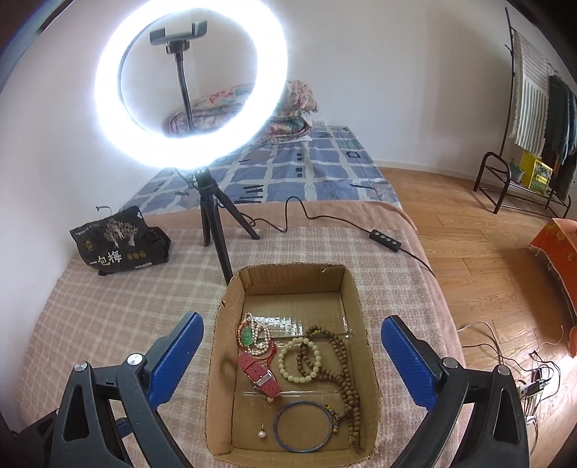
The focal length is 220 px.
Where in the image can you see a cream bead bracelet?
(300, 360)

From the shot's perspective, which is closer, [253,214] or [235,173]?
[253,214]

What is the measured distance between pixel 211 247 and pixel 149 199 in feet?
1.57

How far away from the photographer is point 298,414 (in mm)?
213

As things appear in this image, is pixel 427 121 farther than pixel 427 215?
Yes

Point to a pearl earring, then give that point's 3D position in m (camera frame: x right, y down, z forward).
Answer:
[261, 434], at (-0.033, 0.216, 0.191)

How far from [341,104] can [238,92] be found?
2.540 ft

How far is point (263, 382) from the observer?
0.673 ft

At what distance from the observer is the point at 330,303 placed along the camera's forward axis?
1.082ft

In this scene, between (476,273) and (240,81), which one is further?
(240,81)

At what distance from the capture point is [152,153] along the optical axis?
0.25m

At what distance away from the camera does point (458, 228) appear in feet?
3.14

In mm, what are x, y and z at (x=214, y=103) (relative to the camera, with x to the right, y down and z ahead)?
(-360, -695, 835)

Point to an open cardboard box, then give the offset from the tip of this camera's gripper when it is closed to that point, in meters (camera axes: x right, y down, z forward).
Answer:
(366, 334), offset (0.086, 0.061, 0.102)

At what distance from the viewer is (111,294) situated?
360 mm

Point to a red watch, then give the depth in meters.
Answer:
(260, 374), 0.208 meters

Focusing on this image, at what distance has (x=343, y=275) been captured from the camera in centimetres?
31.8

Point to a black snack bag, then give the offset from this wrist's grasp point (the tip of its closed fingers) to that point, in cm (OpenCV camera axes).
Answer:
(121, 244), offset (-36.3, -4.7, 24.5)

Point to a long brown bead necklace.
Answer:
[343, 363]

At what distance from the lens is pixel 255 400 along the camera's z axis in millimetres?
228

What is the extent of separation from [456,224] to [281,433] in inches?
50.30

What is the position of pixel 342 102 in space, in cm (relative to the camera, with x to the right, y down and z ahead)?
(35.2, -100.8, 124.3)

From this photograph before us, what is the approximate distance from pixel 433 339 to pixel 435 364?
0.898 ft
